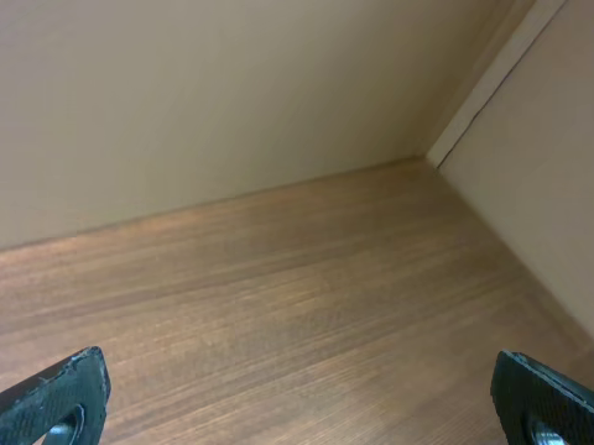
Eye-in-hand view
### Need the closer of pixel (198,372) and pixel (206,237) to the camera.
pixel (198,372)

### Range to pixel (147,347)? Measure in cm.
40.6 centimetres

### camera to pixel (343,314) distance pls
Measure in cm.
47.9 centimetres

